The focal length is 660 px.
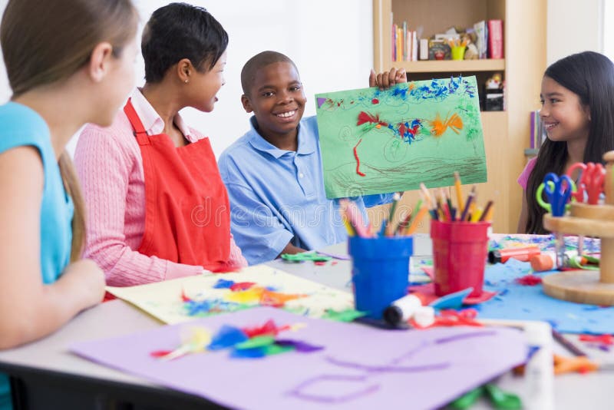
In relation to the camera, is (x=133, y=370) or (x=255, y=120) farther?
(x=255, y=120)

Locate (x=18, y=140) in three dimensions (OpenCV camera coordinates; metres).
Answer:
(-0.37, -0.08, 0.84)

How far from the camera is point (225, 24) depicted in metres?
2.71

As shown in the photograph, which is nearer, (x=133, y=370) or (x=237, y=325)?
(x=133, y=370)

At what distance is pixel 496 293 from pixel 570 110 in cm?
134

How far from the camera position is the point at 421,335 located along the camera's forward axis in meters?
0.77

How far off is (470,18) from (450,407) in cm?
416

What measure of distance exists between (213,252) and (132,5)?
0.75 meters

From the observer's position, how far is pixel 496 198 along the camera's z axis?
4160 mm

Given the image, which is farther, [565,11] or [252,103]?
[565,11]

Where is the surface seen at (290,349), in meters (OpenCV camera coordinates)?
(-0.02, 0.16, 0.75)

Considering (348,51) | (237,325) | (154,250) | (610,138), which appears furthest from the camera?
(348,51)

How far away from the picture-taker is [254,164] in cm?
206

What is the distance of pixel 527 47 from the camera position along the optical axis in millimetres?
4191

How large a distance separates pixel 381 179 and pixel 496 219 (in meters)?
2.57

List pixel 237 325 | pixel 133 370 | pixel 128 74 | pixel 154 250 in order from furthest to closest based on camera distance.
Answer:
pixel 154 250 > pixel 128 74 > pixel 237 325 > pixel 133 370

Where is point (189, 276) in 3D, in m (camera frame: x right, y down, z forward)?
(-0.22, 0.13, 1.22)

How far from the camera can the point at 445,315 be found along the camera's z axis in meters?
0.88

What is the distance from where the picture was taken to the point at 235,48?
110 inches

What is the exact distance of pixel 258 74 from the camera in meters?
2.13

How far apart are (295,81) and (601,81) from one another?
1013mm

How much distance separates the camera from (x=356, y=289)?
0.91 meters

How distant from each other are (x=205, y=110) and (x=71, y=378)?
3.80 feet
